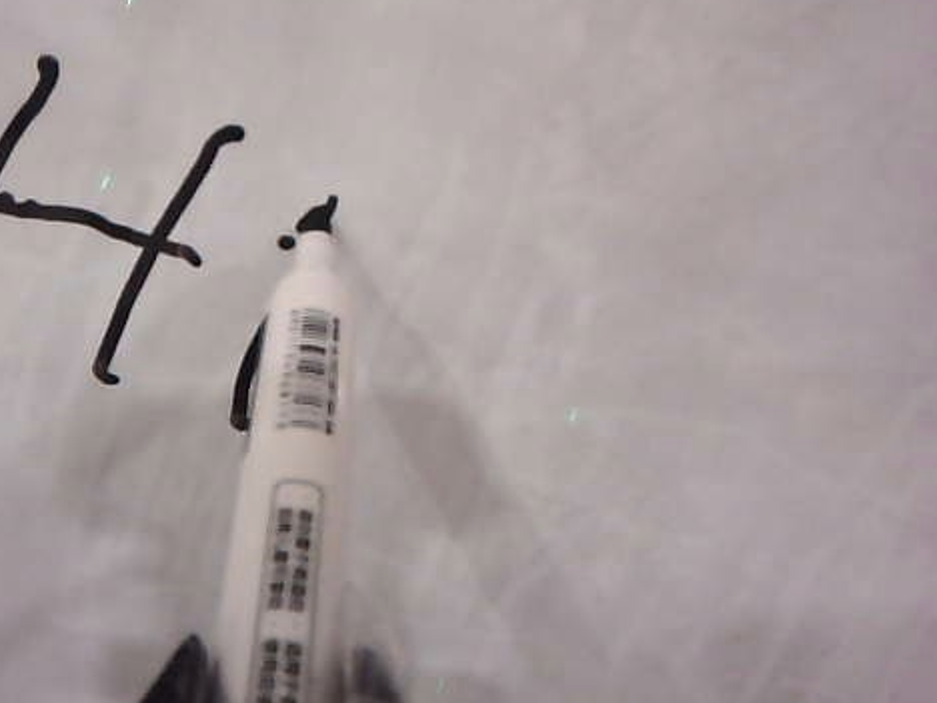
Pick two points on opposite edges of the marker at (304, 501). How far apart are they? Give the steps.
Actual size ≈ 1.4 cm
Edge pixels: (237, 499), (347, 503)
Apparent size = √((347 − 237)² + (503 − 499)²) = 110 px
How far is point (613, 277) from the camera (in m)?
0.160
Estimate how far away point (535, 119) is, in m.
0.154
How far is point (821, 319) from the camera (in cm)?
15.7
